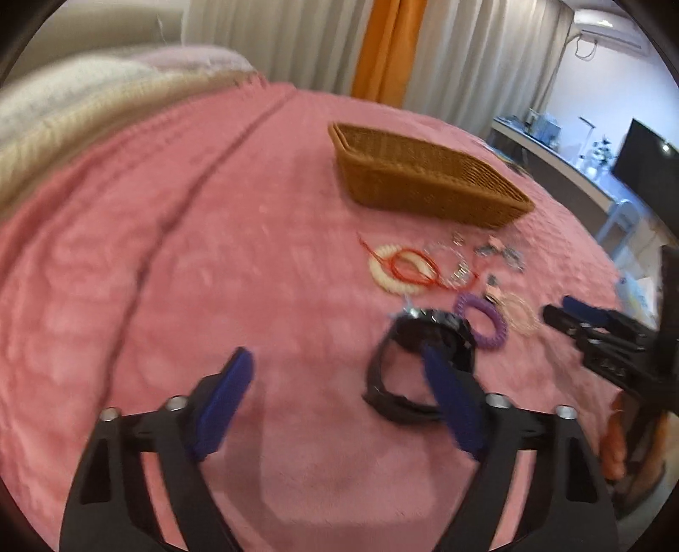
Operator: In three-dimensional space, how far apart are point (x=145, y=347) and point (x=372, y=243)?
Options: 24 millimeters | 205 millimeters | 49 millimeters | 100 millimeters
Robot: 205 millimeters
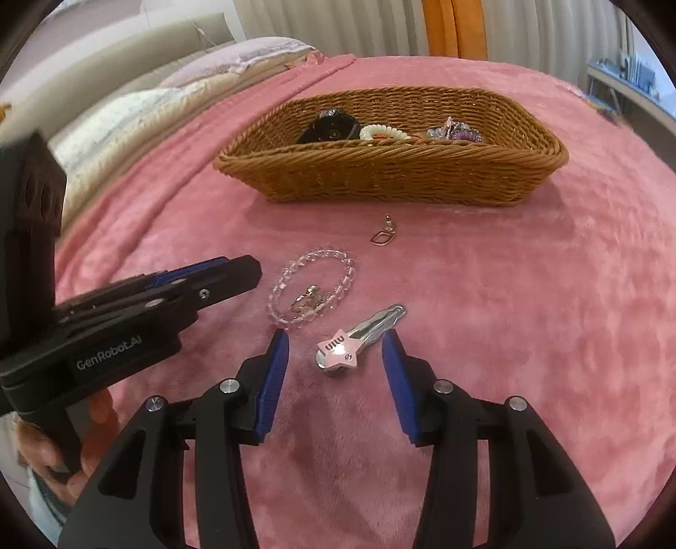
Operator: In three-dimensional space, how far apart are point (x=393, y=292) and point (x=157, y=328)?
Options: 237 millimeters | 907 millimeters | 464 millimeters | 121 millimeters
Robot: 121 millimeters
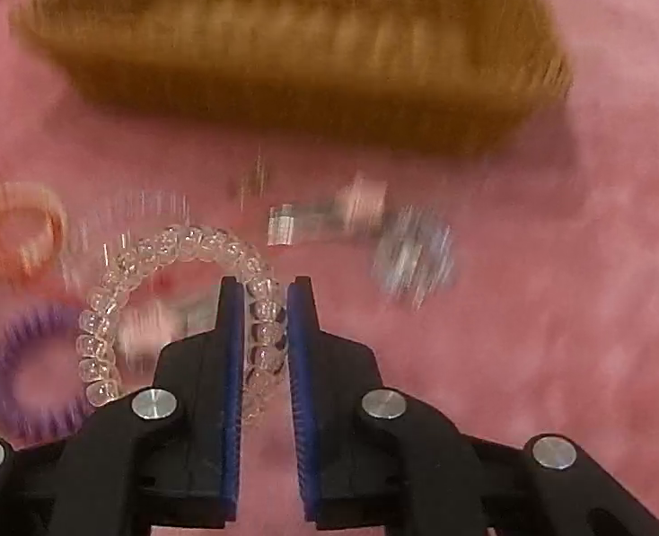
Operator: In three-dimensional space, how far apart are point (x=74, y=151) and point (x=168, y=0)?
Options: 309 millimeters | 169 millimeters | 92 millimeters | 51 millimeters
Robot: 169 millimeters
